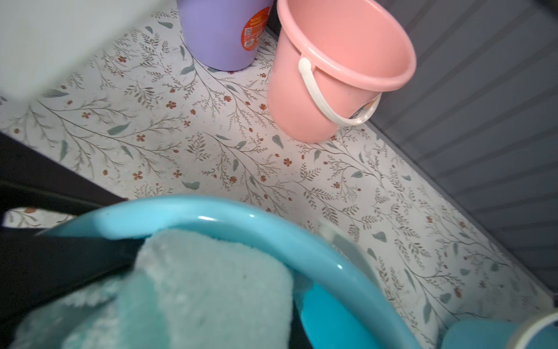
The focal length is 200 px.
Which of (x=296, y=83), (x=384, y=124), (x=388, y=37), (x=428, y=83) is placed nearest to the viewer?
(x=296, y=83)

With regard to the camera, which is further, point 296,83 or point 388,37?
point 388,37

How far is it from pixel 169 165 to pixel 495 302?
671 mm

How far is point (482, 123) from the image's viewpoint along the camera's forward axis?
0.383m

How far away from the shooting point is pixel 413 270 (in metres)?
0.369

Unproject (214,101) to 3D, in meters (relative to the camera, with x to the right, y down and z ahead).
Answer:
(-0.113, -0.131, 0.390)

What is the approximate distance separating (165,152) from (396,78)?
0.356 m

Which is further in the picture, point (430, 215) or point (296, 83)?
point (430, 215)

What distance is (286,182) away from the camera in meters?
0.364

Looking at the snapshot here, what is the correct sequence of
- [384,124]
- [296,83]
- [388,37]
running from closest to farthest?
[296,83] → [388,37] → [384,124]

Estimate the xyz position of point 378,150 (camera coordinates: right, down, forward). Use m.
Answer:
(0.258, -0.048, 0.472)

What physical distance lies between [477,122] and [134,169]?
63.1 cm

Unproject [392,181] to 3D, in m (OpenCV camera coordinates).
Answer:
(0.275, 0.020, 0.444)

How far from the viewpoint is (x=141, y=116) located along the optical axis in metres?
0.334

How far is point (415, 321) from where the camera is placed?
1.083 ft

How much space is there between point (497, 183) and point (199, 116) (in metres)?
0.631

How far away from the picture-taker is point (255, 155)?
367 mm

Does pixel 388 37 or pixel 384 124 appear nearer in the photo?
pixel 388 37

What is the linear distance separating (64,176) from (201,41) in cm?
38.9

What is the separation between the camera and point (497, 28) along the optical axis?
1.032 ft

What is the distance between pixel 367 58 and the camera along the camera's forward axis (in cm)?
37.8

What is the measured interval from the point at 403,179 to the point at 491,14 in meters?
0.292

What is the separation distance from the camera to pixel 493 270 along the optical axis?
0.426 meters
